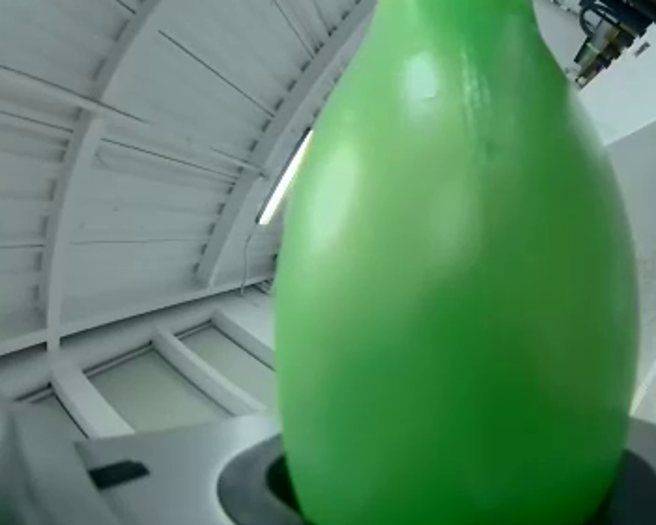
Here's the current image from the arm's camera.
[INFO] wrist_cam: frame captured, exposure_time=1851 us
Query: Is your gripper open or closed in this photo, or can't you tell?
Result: I can't tell, because my gripper's fingers aren't clearly visible in this view.
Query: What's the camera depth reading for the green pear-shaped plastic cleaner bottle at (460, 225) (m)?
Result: I'd say 0.04 m.
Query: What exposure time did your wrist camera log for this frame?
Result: The logged exposure time was 1851 us.
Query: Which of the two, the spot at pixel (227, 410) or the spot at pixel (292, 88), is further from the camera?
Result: I'd go with the spot at pixel (292, 88).
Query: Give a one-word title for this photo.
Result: Closeup
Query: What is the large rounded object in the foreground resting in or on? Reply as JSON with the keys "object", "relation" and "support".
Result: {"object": "large green rounded object", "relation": "in", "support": "dark ring-shaped holder"}
